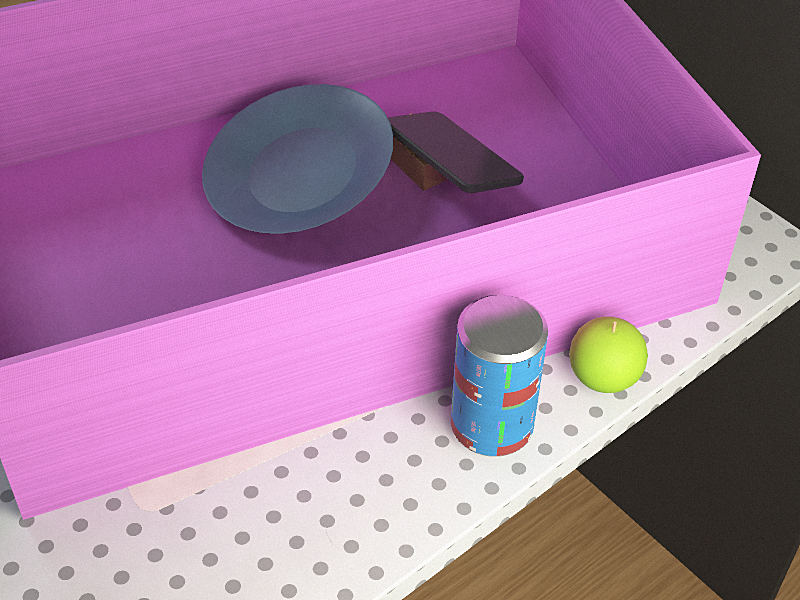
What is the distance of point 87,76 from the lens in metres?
1.177

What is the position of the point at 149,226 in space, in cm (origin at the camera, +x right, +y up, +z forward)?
(-22.7, 6.7, 116.3)

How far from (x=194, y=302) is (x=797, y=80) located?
67.2 centimetres

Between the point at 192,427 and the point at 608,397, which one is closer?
the point at 192,427

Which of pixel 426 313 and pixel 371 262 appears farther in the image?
pixel 426 313

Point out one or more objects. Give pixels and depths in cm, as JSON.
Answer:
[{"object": "can", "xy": [497, 374], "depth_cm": 92.1}, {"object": "phone", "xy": [454, 152], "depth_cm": 116.7}]

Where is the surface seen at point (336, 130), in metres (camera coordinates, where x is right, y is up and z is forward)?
(-0.060, 0.160, 1.211)

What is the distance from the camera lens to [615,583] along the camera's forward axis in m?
1.941

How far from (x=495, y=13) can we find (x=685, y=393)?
67.1cm

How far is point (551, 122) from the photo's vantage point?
126.9cm

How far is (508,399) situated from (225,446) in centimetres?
22.2

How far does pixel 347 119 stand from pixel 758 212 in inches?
15.46

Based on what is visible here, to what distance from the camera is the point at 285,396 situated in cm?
97.3

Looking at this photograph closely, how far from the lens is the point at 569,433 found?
101.7 centimetres

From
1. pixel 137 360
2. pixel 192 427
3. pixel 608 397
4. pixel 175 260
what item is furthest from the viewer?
pixel 175 260

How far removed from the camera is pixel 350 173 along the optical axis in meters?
1.176

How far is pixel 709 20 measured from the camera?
1385mm

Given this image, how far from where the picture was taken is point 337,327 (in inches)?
36.95
